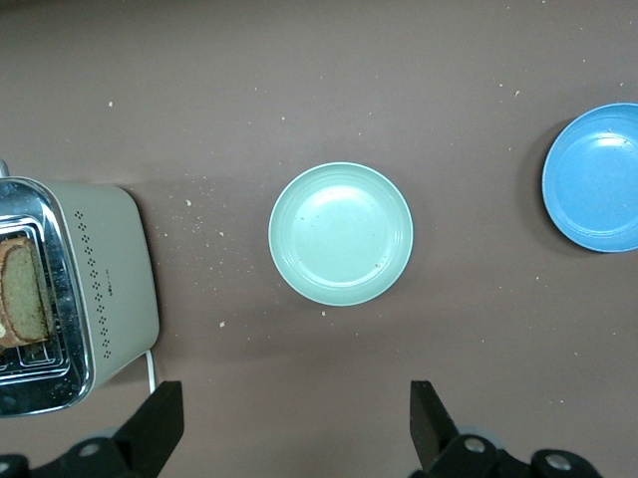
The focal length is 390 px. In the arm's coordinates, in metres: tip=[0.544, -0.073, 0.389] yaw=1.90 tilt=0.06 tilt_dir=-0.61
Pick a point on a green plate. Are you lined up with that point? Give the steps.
Green plate: pixel (340, 231)
Going straight down, the gripper lands at: (328, 253)
Error right in the image ≈ 0.018 m
Error up in the image ≈ 0.031 m
Image right, in the arm's axes = (cos(yaw), sin(yaw)) = (cos(1.90), sin(1.90)) = (-0.323, 0.946)
Image up, in the arm's axes = (-sin(yaw), cos(yaw)) = (-0.946, -0.323)
Move = error right · image right + error up · image up = 0.018 · (-0.323, 0.946) + 0.031 · (-0.946, -0.323) = (-0.035, 0.007) m
Target = tip + move = (0.544, -0.073) + (-0.035, 0.007) = (0.509, -0.066) m
Distance to move = √((-0.035)² + 0.007²) = 0.036 m
Lined up (within 0.02 m)? 0.036 ≥ 0.02, so no
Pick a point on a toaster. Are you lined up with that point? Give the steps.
Toaster: pixel (85, 231)
Going straight down, the gripper lands at: (328, 253)
Error right in the image ≈ -0.259 m
Error up in the image ≈ 0.049 m
Image right, in the arm's axes = (cos(yaw), sin(yaw)) = (cos(1.90), sin(1.90)) = (-0.323, 0.946)
Image up, in the arm's axes = (-sin(yaw), cos(yaw)) = (-0.946, -0.323)
Move = error right · image right + error up · image up = -0.259 · (-0.323, 0.946) + 0.049 · (-0.946, -0.323) = (0.037, -0.261) m
Target = tip + move = (0.544, -0.073) + (0.037, -0.261) = (0.581, -0.334) m
Distance to move = √(0.037² + (-0.261)²) = 0.264 m
Lined up (within 0.02 m)? 0.264 ≥ 0.02, so no
